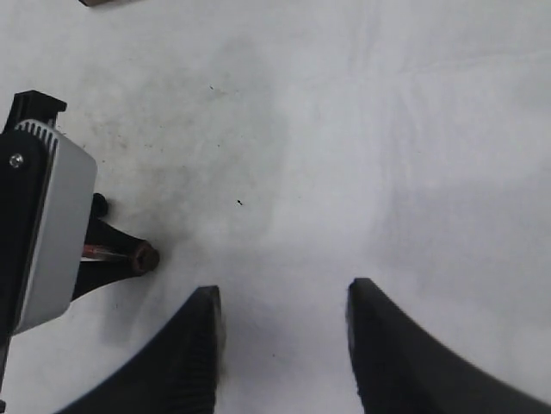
How far away from the viewer does the spot at pixel (115,88) sit, in inches? -> 12.8
Tell me the distance from the viewpoint to the spot at pixel (367,171). (in inches) -> 9.9
Looking at this photo, is the spot at pixel (173,379) or the spot at pixel (186,202) farther from where the picture was taken? -> spot at pixel (186,202)
How far is it from the spot at pixel (367,171) over to the spot at pixel (448,320), in inches? -> 3.6
Need to know if the spot at pixel (121,124) is further from the camera than the spot at pixel (448,320). Reply YES or NO. -> YES.
What's the length of the vector from the spot at pixel (121,124) to the spot at pixel (115,88), in inches? -> 1.3
Guess how far the spot at pixel (484,28) is from the lens. (in inches) -> 9.8
